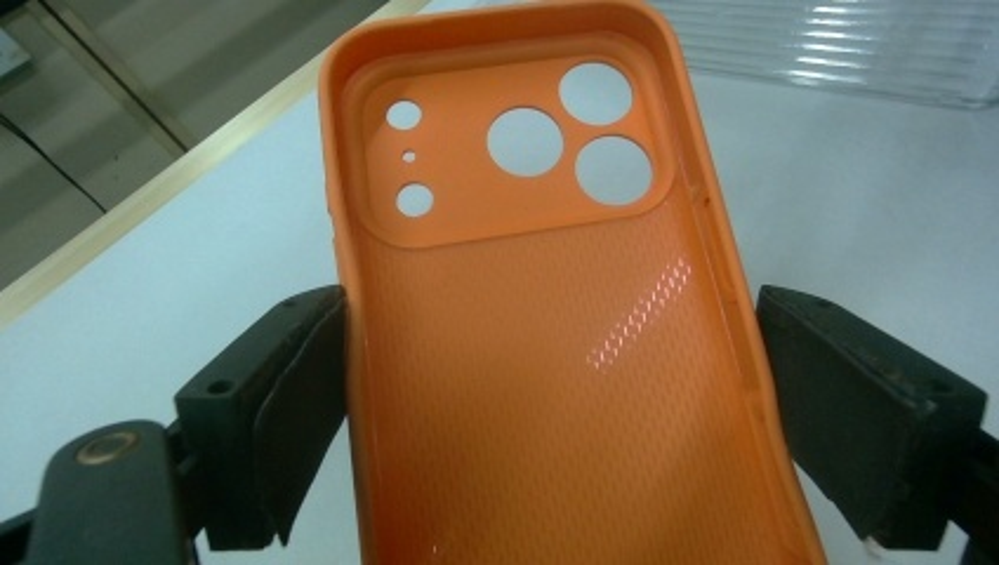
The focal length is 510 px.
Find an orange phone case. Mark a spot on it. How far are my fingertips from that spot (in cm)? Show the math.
Where the fingertips would meet: at (544, 316), depth ≈ 11.4 cm
Orange phone case: at (566, 441), depth ≈ 8.7 cm
Forward = object depth − fingertip depth = 8.7 − 11.4 = -2.7 cm
Right of the fingertips ≈ 0.2 cm
Down from the fingertips ≈ 1.9 cm
Straight-line distance = √(forward² + right² + down²) = √((-2.7)² + 0.2² + 1.9²) = 3.3 cm
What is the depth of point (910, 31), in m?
0.223
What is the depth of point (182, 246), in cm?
29.1
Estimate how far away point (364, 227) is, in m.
0.095
